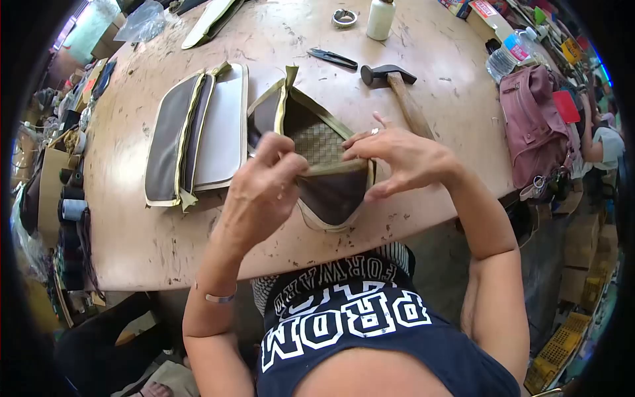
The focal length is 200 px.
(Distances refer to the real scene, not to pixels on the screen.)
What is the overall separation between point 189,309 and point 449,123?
0.486 metres

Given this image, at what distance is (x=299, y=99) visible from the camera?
0.244 m

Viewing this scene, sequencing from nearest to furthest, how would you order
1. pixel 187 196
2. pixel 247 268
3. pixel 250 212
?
1. pixel 250 212
2. pixel 187 196
3. pixel 247 268

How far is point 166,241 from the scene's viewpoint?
0.283m

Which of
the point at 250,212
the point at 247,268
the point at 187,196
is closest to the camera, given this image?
the point at 250,212

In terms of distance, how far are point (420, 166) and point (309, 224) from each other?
16.3cm

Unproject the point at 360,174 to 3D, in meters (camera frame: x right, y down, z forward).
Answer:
(0.045, -0.031, 0.232)

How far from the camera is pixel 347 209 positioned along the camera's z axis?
10.25 inches

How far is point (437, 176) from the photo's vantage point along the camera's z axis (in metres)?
0.179

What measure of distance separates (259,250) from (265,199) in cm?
14.1

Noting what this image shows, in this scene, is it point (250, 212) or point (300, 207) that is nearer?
point (250, 212)

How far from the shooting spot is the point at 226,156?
27.0cm

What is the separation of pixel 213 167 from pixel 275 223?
0.158 meters

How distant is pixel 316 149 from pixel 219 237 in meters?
0.177

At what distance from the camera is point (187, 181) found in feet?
0.793

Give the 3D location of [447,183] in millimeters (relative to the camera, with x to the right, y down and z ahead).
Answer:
(138, -19, 192)

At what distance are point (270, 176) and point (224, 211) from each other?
2.46 inches

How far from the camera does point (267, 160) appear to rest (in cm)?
16.9

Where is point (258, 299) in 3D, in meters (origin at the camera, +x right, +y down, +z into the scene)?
(-0.146, 0.226, 0.413)

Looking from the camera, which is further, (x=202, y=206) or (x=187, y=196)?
(x=202, y=206)

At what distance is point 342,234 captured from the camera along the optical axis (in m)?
0.278

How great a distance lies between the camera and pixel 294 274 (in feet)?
1.187
